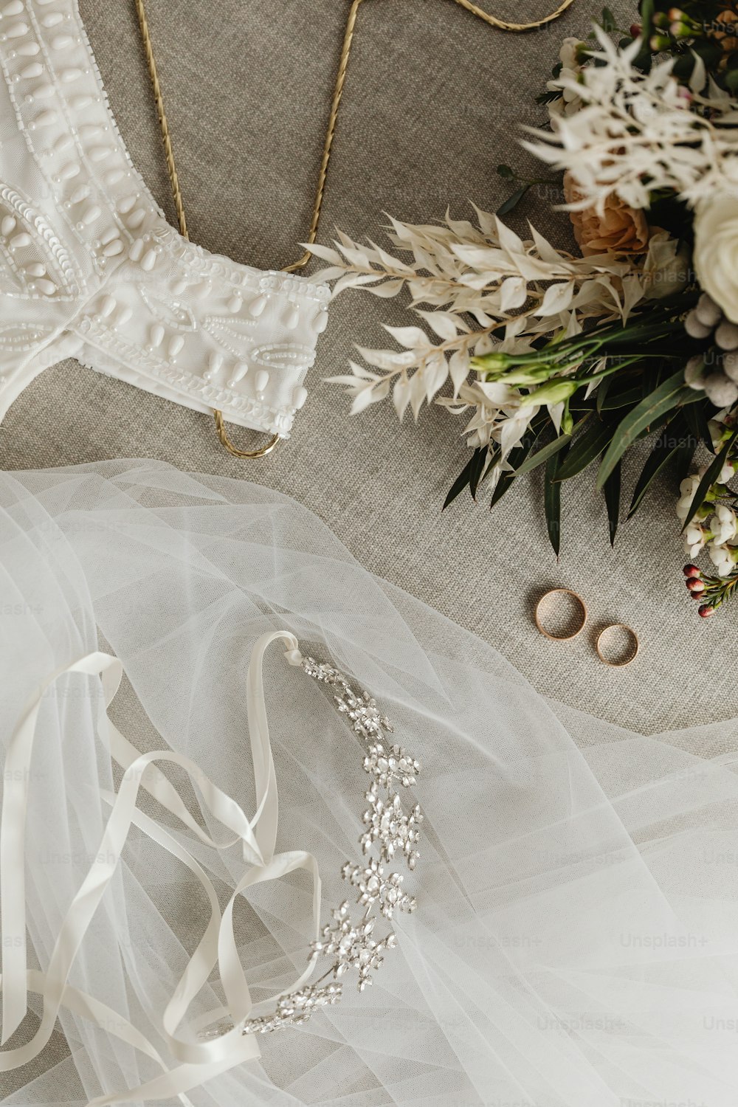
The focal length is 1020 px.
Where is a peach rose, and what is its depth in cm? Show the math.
Position in the image: (607, 225)
Opposite edges: (564, 196), (647, 248)
Size in the image = √((647 - 564)² + (248 - 196)²) = 98 px
Actual size ≈ 3.8 cm
Distance = focal length × actual size / size in the image = 1020 × 3.8 / 98 = 39.6 cm
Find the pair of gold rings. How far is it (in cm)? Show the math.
Position in the image: (578, 626)
Opposite edges: (536, 604), (636, 655)
Size in the image = √((636 - 536)² + (655 - 604)²) = 112 px
Actual size ≈ 5.2 cm
Distance = focal length × actual size / size in the image = 1020 × 5.2 / 112 = 47.4 cm
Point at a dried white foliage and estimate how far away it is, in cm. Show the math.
Position in the image: (478, 312)
Opposite edges: (332, 378), (671, 266)
Size in the image = √((671 - 332)² + (378 - 266)²) = 357 px
Actual size ≈ 13.2 cm
Distance = focal length × actual size / size in the image = 1020 × 13.2 / 357 = 37.7 cm
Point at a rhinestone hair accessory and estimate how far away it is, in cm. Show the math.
Position in the image: (365, 874)
Opposite edges: (305, 1020), (375, 701)
Size in the image = √((375 - 305)² + (1020 - 701)²) = 327 px
Actual size ≈ 13.5 cm
Distance = focal length × actual size / size in the image = 1020 × 13.5 / 327 = 42.1 cm
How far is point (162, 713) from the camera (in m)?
0.440
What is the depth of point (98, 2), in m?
0.481
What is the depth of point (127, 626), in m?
0.445
